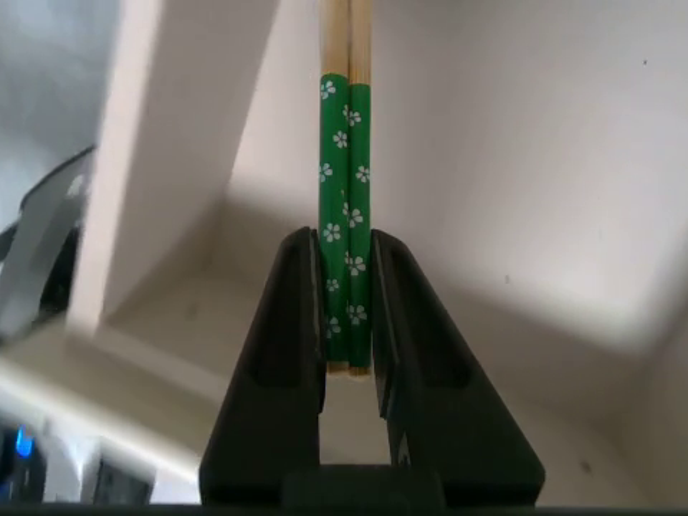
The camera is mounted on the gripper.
more distant of the chopsticks seen at <344, 144> / pixel <33, 247>: Pixel <33, 247>
more distant of pixel <607, 493> / pixel <168, 40>: Pixel <607, 493>
more distant of pixel <156, 212> / pixel <512, 80>: Pixel <512, 80>
pixel <521, 202> camera range: 0.320 m
pixel <648, 209> camera depth: 0.311 m
spatial distance pixel <33, 247> to the chopsticks seen at <344, 144>: 0.559 m
